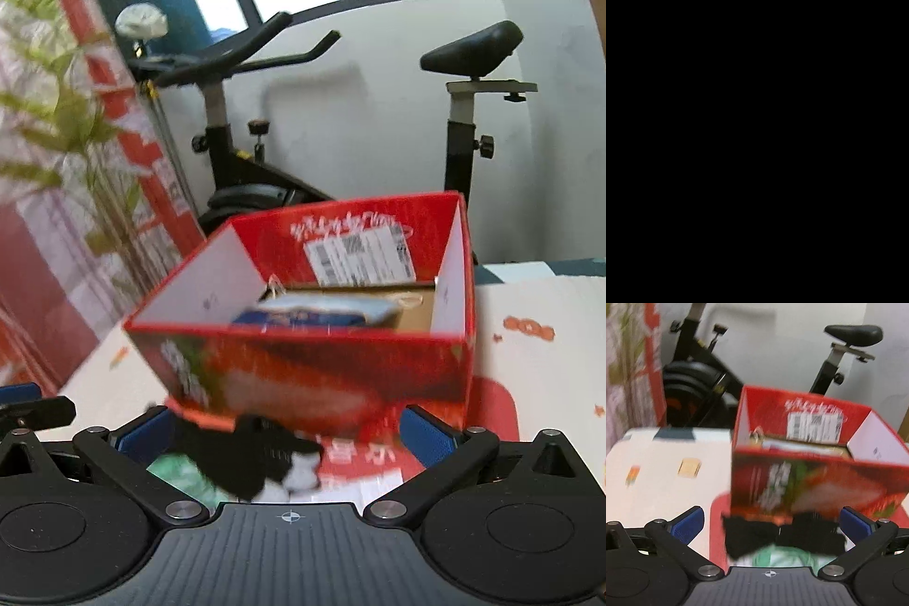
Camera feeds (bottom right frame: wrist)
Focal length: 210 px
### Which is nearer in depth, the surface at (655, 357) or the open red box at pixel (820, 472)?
The open red box at pixel (820, 472).

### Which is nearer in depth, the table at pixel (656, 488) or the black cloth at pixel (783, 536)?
The black cloth.

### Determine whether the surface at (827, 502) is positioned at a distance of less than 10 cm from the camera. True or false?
False.

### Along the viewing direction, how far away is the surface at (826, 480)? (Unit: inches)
11 in.

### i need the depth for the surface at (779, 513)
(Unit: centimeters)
32 cm.

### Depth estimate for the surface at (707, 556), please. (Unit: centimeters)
26 cm.

